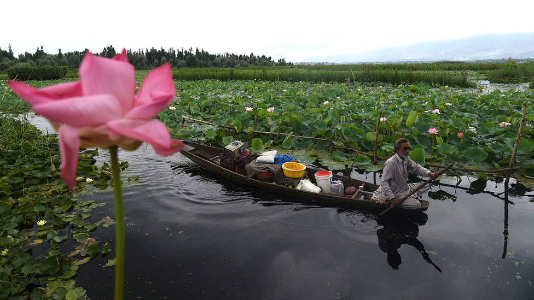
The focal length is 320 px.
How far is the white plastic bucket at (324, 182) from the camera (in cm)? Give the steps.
Edges: (324, 169), (324, 193)
Physical span: about 39.3 cm
Span in pixels = 193 - 169 = 24 px
Depth = focal length * physical span / span in pixels = 320 * 39.3 / 24 = 524.0 cm
